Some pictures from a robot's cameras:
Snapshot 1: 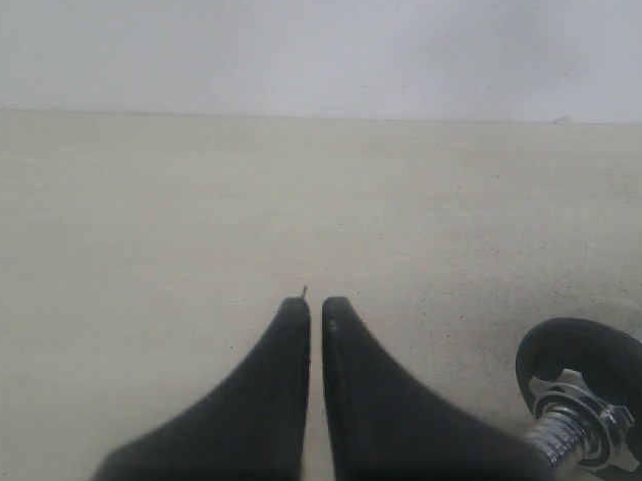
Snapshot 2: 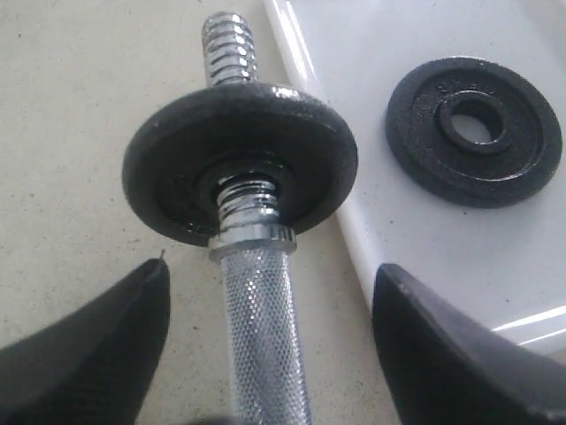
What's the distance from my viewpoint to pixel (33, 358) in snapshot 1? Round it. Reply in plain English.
Its depth is about 0.32m.

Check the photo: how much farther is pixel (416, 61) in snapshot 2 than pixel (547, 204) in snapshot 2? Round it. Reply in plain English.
Roughly 0.04m farther from the camera.

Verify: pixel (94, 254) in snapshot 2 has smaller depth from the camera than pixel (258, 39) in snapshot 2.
yes

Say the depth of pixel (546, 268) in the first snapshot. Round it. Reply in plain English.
It's about 0.43m away.

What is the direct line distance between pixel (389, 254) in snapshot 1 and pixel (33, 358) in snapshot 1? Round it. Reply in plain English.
Straight line: 0.27m.

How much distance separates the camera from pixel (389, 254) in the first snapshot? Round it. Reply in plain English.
0.43m from the camera.

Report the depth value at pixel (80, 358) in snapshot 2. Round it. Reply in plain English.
0.07m, roughly.

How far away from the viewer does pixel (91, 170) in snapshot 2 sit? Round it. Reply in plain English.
It's 0.23m away.

